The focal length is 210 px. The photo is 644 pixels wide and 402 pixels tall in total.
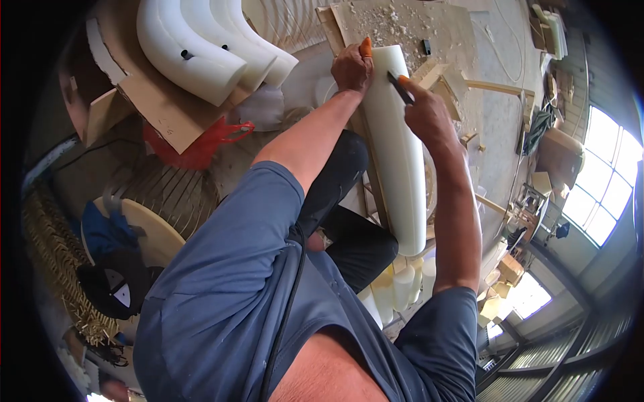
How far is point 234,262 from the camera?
0.516 feet

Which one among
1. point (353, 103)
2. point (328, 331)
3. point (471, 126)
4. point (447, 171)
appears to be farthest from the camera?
point (471, 126)

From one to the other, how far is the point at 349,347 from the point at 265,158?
0.845ft

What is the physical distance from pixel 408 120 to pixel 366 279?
1.557ft

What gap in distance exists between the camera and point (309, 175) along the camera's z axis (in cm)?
30.4

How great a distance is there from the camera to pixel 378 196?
0.61 meters

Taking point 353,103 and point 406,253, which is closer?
point 353,103

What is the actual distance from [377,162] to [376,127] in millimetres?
97

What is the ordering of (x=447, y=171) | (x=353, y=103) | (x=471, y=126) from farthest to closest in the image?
(x=471, y=126)
(x=353, y=103)
(x=447, y=171)

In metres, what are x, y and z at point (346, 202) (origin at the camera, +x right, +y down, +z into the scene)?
(0.047, -0.026, 1.061)

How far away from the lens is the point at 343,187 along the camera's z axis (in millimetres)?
407

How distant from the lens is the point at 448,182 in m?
0.27

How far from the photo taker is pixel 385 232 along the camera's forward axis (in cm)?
66.2

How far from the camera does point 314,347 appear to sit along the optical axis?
17.1cm

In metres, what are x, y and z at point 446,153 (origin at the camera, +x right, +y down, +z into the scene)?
(0.156, -0.078, 0.258)

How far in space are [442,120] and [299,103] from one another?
0.62 m

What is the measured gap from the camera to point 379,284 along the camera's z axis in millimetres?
1159

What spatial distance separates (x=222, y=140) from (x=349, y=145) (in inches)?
16.33

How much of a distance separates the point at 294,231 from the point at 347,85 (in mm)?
300

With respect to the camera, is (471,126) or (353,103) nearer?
(353,103)

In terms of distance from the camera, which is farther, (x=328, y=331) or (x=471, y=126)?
(x=471, y=126)

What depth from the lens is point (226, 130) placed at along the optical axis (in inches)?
19.69

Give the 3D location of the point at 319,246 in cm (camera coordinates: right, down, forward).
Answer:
(-5.8, 12.0, 62.7)
